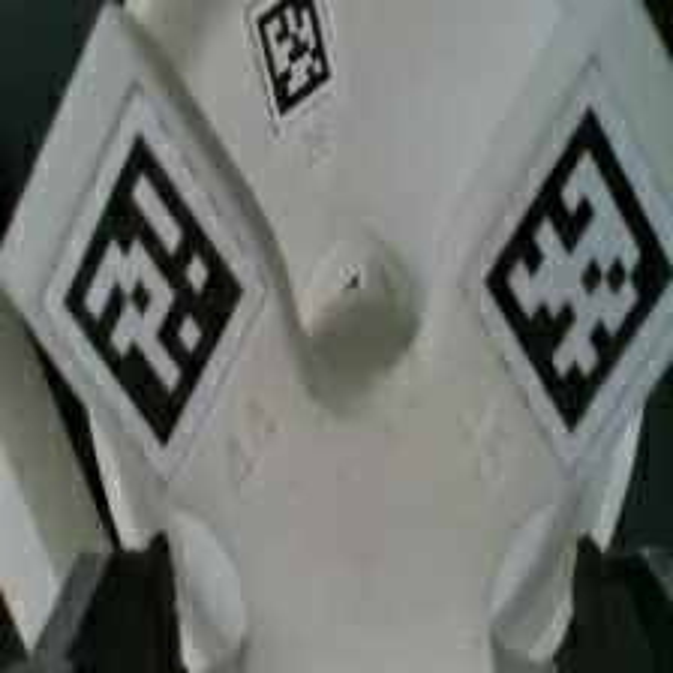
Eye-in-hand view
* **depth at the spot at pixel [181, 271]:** 7 centimetres
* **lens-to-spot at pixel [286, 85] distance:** 17 centimetres
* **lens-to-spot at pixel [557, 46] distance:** 6 centimetres
